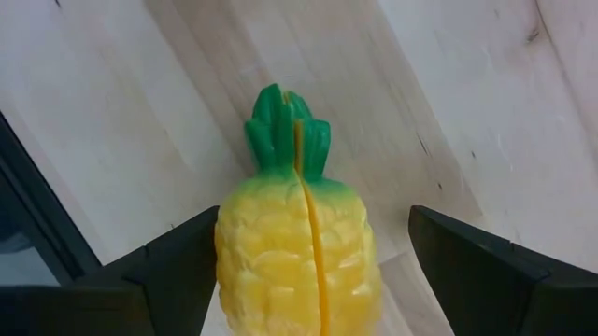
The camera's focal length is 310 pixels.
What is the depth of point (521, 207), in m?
0.110
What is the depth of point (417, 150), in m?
0.109
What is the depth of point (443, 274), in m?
0.088
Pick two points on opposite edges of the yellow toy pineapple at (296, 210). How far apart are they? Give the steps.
Physical size ≈ 3.9 cm
Opposite edges: (220, 210), (364, 210)
Apparent size = 364 − 220 = 144 px
